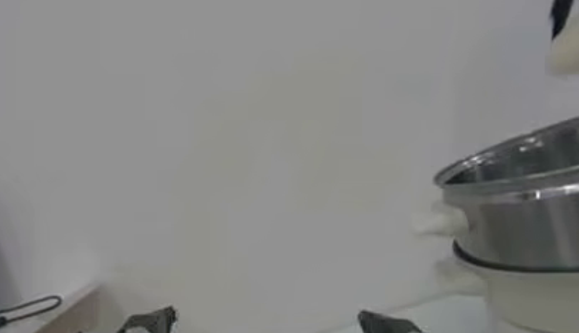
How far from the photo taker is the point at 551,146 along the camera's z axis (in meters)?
0.554

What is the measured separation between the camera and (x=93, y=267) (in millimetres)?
767

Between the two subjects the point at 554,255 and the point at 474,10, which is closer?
the point at 554,255

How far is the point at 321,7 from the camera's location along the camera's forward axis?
0.739 m

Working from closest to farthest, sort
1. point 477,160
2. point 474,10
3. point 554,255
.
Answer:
1. point 554,255
2. point 477,160
3. point 474,10

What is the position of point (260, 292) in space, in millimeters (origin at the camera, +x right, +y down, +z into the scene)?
(-49, 205, 755)

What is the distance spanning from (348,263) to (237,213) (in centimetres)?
19.5

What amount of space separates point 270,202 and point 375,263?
19.3 cm

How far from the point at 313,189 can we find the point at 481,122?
0.884 feet

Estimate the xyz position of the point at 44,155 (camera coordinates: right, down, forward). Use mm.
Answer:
(-416, -20, 767)

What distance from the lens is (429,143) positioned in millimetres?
737

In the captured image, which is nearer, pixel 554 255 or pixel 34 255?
pixel 554 255

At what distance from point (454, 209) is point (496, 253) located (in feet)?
0.176

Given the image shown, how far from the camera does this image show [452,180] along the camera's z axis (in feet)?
1.675

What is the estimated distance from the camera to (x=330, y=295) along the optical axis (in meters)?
0.751

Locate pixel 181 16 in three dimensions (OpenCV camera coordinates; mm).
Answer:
(-172, -236, 750)

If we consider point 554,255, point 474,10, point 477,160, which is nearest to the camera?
point 554,255

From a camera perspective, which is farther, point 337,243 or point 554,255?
point 337,243

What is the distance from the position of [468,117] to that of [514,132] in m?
0.070

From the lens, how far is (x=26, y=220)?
0.772 m

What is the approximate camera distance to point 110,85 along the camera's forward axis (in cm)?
75.8

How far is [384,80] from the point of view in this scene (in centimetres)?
73.7

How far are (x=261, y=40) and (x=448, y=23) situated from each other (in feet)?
0.914
